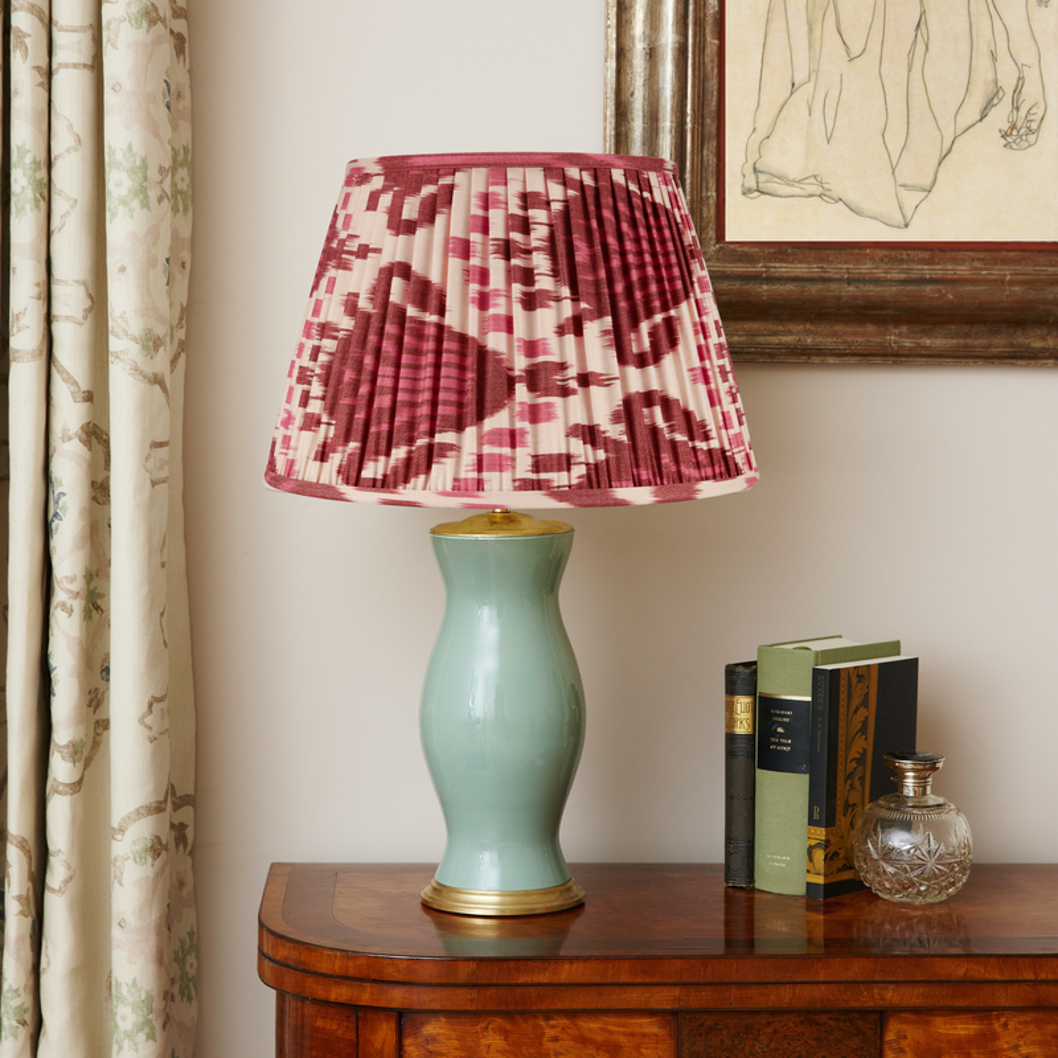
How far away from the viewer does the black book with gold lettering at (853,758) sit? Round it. The depth of the black book with gold lettering at (853,758) is 1.6 m.
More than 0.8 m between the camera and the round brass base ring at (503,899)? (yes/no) yes
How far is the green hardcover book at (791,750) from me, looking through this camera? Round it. From the look of it, the green hardcover book at (791,750) is 1.6 m from the camera.
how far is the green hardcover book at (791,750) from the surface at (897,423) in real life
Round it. The actual distance between the surface at (897,423) and the green hardcover book at (791,750) is close to 0.4 m.
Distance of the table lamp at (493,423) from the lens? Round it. The depth of the table lamp at (493,423) is 1.3 m.
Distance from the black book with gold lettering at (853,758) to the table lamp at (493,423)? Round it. The distance from the table lamp at (493,423) to the black book with gold lettering at (853,758) is 0.5 m.
